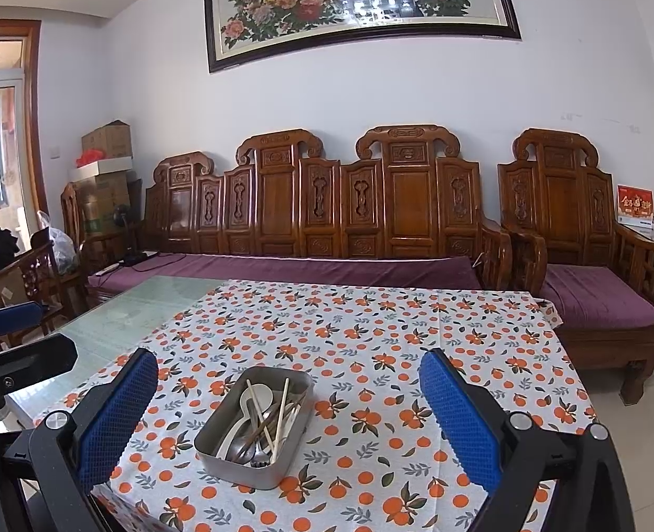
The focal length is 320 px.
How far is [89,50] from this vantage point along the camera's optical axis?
168.5 centimetres

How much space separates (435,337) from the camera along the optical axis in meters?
0.681

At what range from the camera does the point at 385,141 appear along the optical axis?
151.0 centimetres

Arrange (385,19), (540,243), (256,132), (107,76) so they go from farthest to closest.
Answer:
1. (107,76)
2. (256,132)
3. (385,19)
4. (540,243)

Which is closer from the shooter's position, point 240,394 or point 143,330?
point 240,394

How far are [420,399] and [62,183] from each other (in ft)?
8.588

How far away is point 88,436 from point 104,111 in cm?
293.6

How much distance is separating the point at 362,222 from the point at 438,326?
947mm

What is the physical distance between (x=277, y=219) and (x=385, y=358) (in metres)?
1.257

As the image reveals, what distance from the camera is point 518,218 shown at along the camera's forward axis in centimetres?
136.7

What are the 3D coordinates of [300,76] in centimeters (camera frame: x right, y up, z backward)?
(-12.2, 104.1, -155.9)

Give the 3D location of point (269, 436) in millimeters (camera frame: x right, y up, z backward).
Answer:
(-78, -249, -422)

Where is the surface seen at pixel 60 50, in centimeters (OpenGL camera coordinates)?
(-203.1, 173.4, -144.1)

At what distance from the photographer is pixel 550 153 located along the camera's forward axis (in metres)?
1.258

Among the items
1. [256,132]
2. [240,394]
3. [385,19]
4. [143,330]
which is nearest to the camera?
[240,394]

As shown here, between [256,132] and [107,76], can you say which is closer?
[256,132]

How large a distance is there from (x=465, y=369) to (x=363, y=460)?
282 millimetres

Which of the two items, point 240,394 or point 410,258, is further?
point 410,258

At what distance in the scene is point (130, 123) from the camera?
198.1 cm

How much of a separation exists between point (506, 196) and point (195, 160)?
180.7cm

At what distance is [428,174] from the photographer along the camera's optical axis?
1482 millimetres

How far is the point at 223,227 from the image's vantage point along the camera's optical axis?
6.049ft

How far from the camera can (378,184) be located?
1564mm
